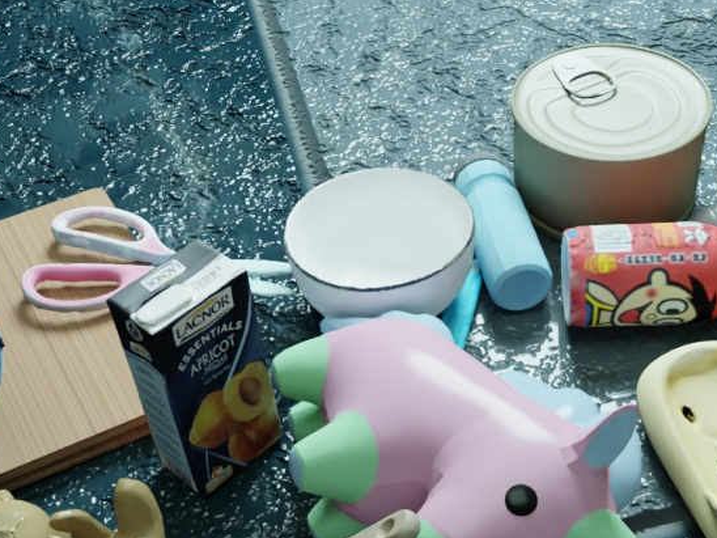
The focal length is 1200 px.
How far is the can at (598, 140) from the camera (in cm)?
79.0
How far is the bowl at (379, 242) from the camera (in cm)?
73.0
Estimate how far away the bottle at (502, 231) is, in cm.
76.9
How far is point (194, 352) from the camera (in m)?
0.61
